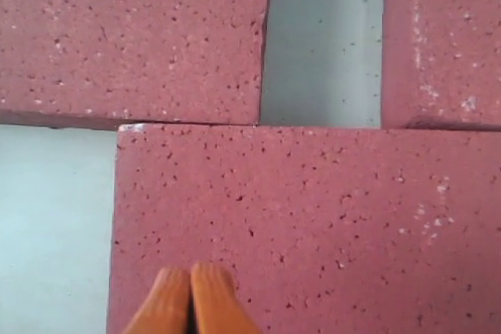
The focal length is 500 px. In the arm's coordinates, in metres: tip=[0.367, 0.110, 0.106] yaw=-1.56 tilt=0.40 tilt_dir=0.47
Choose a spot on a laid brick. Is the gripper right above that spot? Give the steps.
Laid brick: pixel (368, 242)
Spot straight below the gripper: (225, 252)
Offset right in the image ≈ 0.054 m
Offset up in the image ≈ 0.005 m
Image right, in the arm's axes = (cos(yaw), sin(yaw)) = (cos(-1.56), sin(-1.56)) = (0.011, -1.000)
Image up, in the arm's axes = (-sin(yaw), cos(yaw)) = (1.000, 0.011)
Move = offset right × image right + offset up × image up = 0.054 × (0.011, -1.000) + 0.005 × (1.000, 0.011) = (0.006, -0.054) m
Goal = tip + move = (0.367, 0.110) + (0.006, -0.054) = (0.373, 0.056) m
Distance to move = √(0.006² + (-0.054)²) = 0.054 m
Lined up (within 0.02 m)? 0.054 ≥ 0.02, so no
